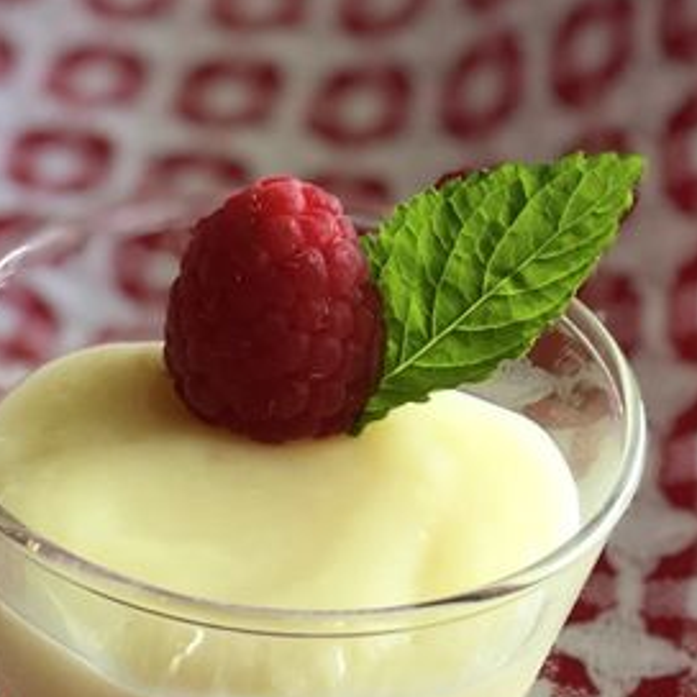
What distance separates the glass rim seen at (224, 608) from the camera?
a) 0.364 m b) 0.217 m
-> a
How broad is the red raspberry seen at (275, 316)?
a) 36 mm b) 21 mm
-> b
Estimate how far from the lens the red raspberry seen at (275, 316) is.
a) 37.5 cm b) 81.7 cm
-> a
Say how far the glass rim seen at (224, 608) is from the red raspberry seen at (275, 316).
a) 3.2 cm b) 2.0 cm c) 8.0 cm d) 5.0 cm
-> a
